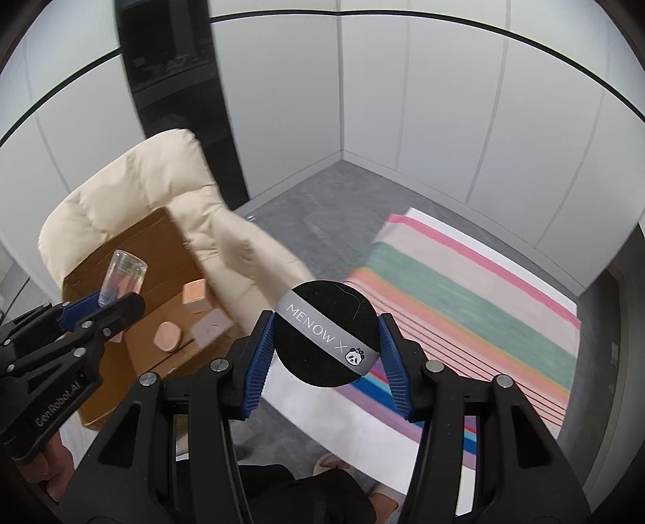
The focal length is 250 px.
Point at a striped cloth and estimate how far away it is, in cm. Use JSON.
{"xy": [478, 313], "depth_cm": 39.7}
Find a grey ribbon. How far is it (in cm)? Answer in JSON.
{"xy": [330, 337], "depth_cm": 11.3}
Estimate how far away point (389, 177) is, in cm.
144.7
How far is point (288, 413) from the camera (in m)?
0.314
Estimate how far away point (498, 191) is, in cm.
96.6
